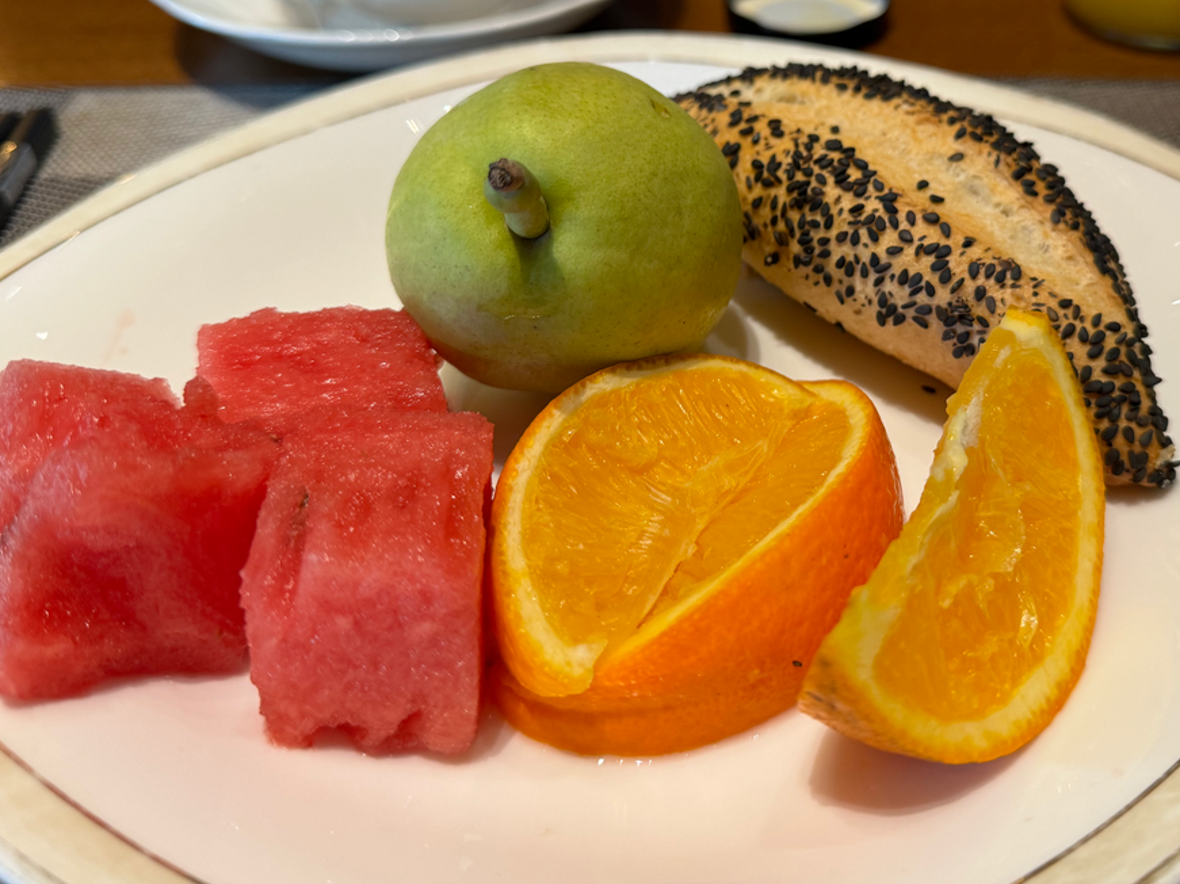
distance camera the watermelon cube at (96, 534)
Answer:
Its depth is about 7.5 inches.
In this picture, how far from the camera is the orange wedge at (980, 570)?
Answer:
Looks like 7.7 inches.
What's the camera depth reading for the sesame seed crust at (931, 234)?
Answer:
Maybe 9.7 inches.
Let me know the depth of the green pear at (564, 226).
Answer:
About 8.7 inches from the camera.
